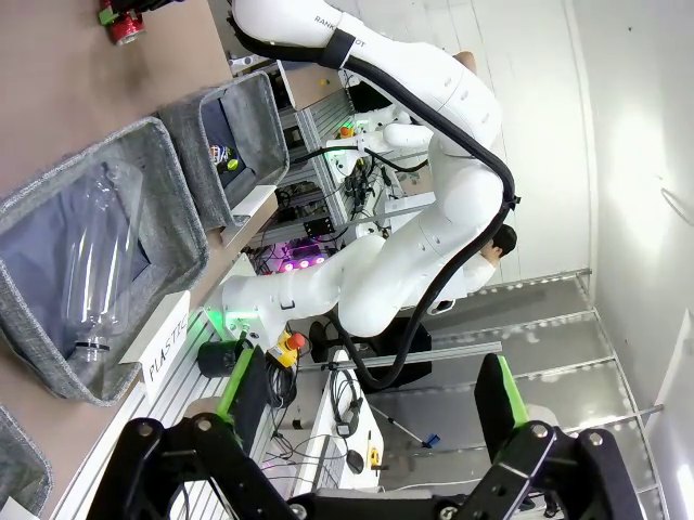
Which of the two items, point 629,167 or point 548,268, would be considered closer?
point 629,167

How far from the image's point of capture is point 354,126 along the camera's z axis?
2.390m

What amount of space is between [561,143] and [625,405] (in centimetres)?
211.0

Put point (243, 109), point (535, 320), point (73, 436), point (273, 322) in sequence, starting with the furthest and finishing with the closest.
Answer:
point (535, 320) → point (273, 322) → point (243, 109) → point (73, 436)

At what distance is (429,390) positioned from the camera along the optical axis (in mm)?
2963

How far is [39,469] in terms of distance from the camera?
9.27 inches

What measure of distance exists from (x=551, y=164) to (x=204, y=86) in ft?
9.878

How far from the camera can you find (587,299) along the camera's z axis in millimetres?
3085

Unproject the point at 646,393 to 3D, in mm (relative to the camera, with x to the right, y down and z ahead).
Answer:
(2146, 917, 2122)

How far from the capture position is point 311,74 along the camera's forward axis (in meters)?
1.851

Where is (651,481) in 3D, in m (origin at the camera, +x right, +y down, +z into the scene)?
(1.906, 1.354, 1.643)

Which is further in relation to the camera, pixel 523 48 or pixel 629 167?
pixel 523 48

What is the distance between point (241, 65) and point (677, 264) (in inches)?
99.95

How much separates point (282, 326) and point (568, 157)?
2.951m

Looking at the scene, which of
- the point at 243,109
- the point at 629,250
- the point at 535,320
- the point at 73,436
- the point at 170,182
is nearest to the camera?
the point at 73,436

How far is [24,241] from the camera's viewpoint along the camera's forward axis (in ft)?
1.062

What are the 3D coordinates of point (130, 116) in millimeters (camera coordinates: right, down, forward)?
(-332, -229, 510)

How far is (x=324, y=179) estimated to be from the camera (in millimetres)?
1753

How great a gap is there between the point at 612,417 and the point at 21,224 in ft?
10.135

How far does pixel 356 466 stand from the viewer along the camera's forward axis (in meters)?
1.192

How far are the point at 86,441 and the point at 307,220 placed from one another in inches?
71.77

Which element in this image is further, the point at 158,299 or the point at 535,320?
the point at 535,320

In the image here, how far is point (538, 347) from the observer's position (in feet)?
9.485
